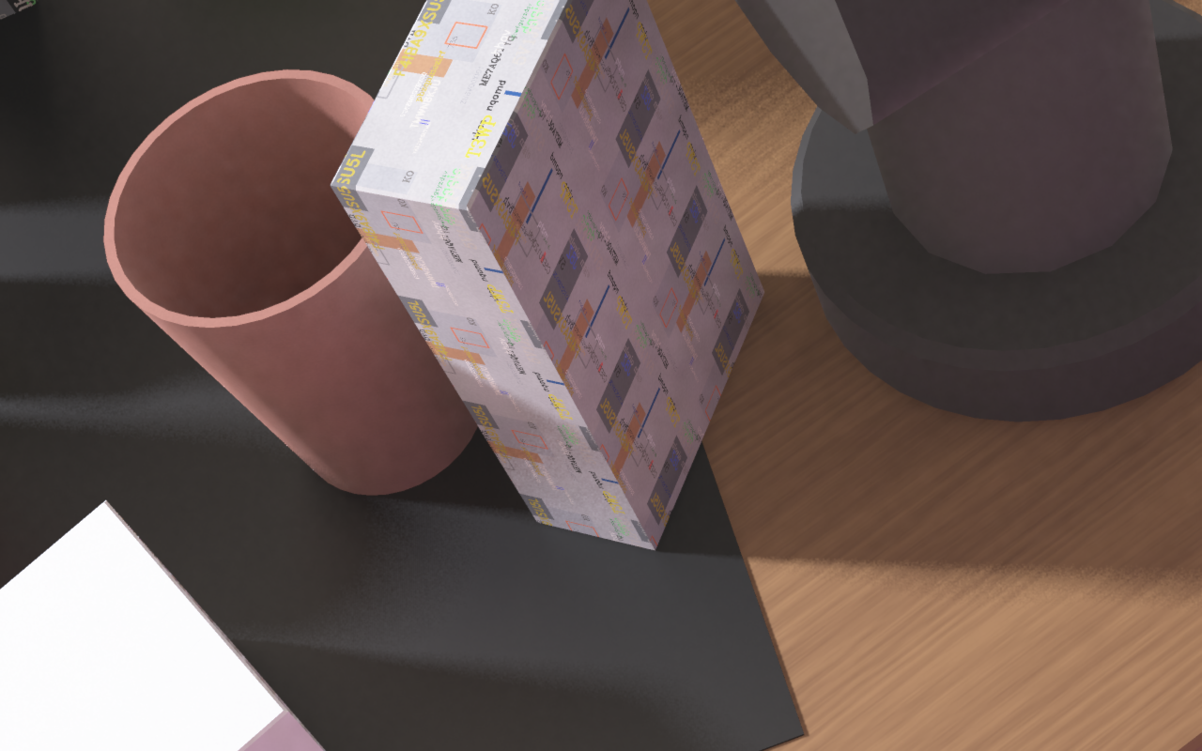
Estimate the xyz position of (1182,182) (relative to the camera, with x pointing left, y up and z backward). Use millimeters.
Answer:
(-161, 53, -704)

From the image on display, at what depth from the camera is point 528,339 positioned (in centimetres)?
64.0

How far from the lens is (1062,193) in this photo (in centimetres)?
67.5

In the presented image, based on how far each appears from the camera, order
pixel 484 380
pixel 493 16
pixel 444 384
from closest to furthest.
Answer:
pixel 493 16
pixel 484 380
pixel 444 384

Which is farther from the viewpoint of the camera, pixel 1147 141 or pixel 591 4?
pixel 1147 141

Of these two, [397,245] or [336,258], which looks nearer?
[397,245]

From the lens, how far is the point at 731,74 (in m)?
0.817

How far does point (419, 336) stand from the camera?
71.4cm

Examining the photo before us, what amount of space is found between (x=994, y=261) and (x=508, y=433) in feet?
0.466

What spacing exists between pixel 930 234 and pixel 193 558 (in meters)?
0.244

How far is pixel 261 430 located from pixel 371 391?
90 millimetres

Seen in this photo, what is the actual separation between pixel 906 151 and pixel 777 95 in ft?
0.453

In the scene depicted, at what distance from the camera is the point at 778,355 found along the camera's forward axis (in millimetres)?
754

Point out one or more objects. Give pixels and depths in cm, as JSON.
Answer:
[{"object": "box", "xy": [559, 247], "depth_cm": 63.8}]

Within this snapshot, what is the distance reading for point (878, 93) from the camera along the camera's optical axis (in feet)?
1.934

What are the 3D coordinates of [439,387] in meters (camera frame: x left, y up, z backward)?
(0.047, -0.003, -0.736)

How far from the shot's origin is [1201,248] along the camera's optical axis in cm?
69.1

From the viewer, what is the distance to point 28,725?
2.142 feet
